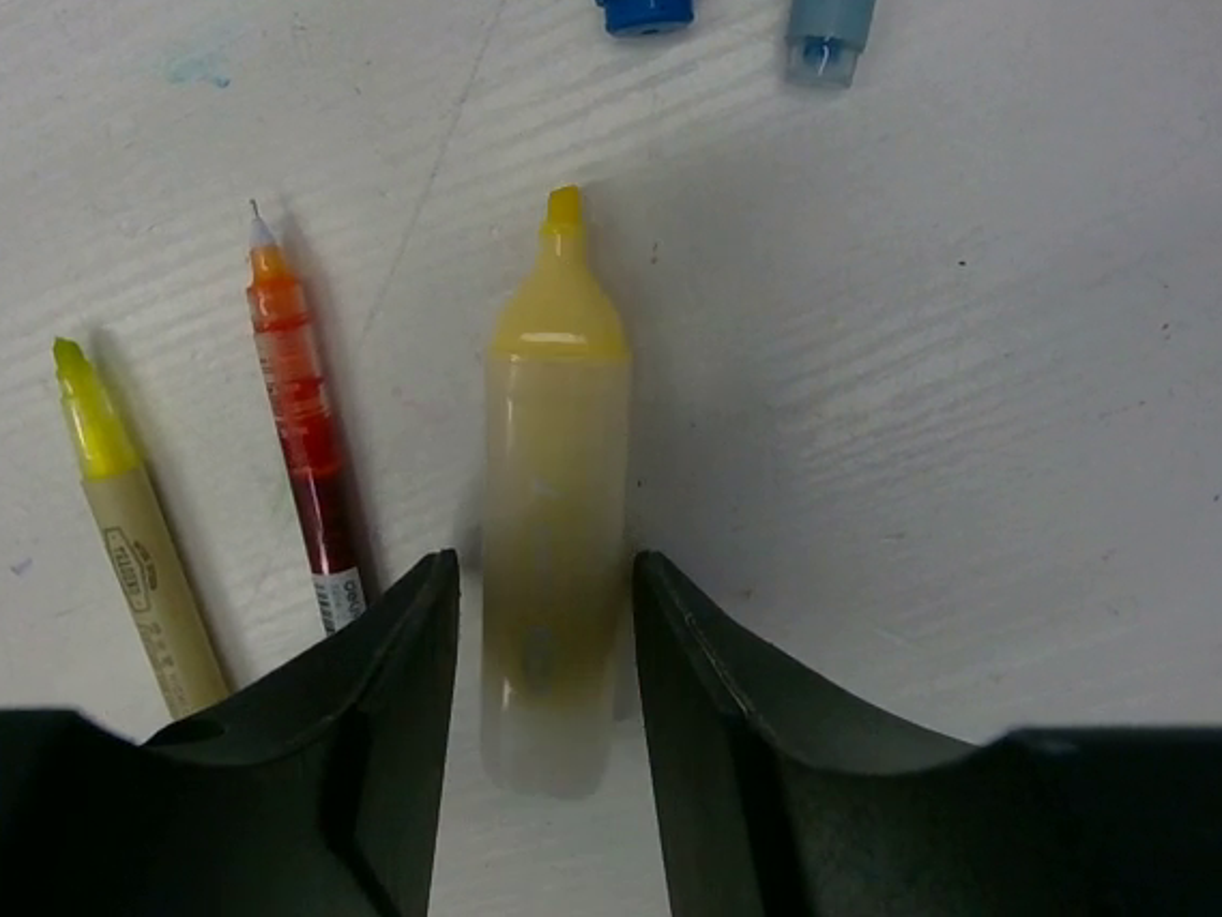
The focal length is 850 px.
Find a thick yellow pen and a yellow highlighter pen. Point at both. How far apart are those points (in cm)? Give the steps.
Thick yellow pen: pixel (121, 499), depth ≈ 15.5 cm
Yellow highlighter pen: pixel (557, 572), depth ≈ 13.9 cm
Difference in the image plane ≈ 8.1 cm
Depth difference = 15.5 − 13.9 = 1.6 cm
Total distance = √(difference in the image plane² + depth difference²) = √(8.1² + 1.6²) = 8.3 cm
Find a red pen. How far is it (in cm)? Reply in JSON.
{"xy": [284, 336], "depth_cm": 14.2}
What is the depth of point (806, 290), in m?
0.14
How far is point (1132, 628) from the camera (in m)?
0.14
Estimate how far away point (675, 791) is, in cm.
10.7
